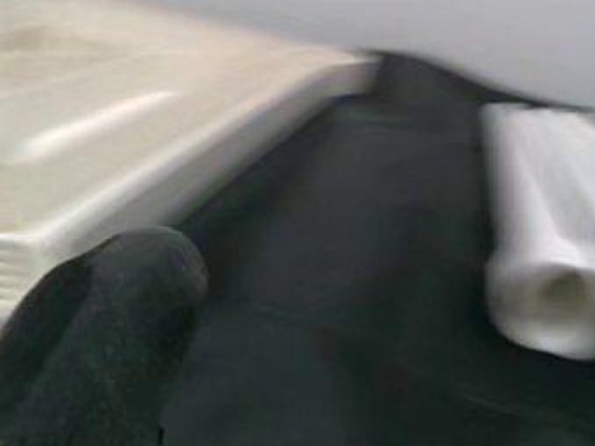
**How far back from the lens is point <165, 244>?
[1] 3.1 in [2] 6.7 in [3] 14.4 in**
[1]

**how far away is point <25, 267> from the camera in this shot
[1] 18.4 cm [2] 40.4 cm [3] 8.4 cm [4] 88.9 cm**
[1]

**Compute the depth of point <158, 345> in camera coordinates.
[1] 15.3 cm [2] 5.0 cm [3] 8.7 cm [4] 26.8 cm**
[3]

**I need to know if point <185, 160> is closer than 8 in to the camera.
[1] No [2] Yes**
[1]

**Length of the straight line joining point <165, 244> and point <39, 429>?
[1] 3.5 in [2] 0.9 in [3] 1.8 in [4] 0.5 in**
[2]

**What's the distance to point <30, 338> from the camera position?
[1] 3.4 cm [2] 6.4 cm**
[2]

